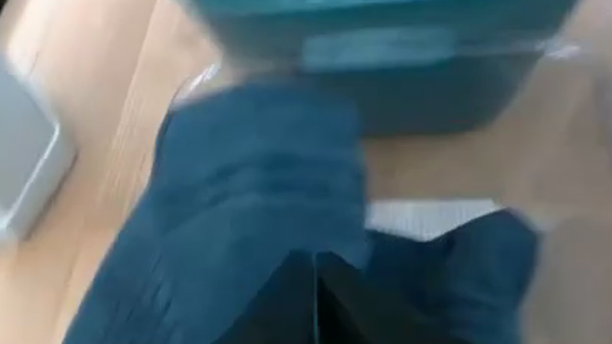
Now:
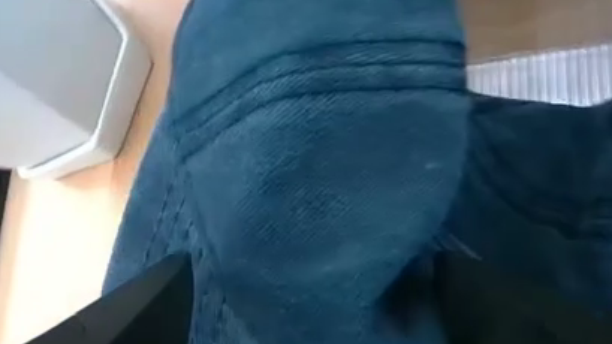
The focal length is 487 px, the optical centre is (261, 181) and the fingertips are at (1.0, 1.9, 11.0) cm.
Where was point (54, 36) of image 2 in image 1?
out of view
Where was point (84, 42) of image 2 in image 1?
[18, 128]
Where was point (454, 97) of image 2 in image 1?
[357, 207]
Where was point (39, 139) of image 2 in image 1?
out of view
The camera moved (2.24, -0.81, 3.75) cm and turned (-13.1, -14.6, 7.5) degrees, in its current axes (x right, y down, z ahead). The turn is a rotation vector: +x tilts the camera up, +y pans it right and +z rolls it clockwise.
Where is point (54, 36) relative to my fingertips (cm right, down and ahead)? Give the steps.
In image 1: out of view, so can't triangulate
Estimated depth ~ 25.2 cm
Right of the camera = (x - centre x) * depth / focal length = (54 - 261) * 25.2 / 487 = -10.7 cm
Down from the camera = (y - centre y) * depth / focal length = (36 - 181) * 25.2 / 487 = -7.5 cm
From the fingertips = (right, down, depth) - fingertips = (-10.7, -7.5, 25.2) - (1.0, 1.9, 11.0) = (-11.7, -9.4, 14.2) cm
Would closing now pinch that exact spot? no
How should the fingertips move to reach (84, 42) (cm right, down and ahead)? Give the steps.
In image 1: (18, 128)
Lens distortion: small
Corrected for the turn = (18, 128) rotated by (13.1, 14.6, -7.5) degrees = (140, 44)
Parallax in x = 140 - 84 = 56 px
Pixels from centre = 140 - 261 = -121 px
Depth = (focal length * move right - pixels from centre * move ahead) / parallax = (487 * 2.24 - (-121) * 3.75) / 56 = (1090.88 - (-453.75)) / 56 = 1544.63 / 56 = 27.6 cm
Right of the camera = (x - centre x) * depth / focal length = (84 - 261) * 27.6 / 487 = -10.0 cm
Down from the camera = (y - centre y) * depth / focal length = (42 - 181) * 27.6 / 487 = -7.9 cm
From the fingertips = (right, down, depth) - fingertips = (-10.0, -7.9, 27.6) - (1.0, 1.9, 11.0) = (-11.0, -9.8, 16.6) cm
Would closing now pinch that exact spot? no
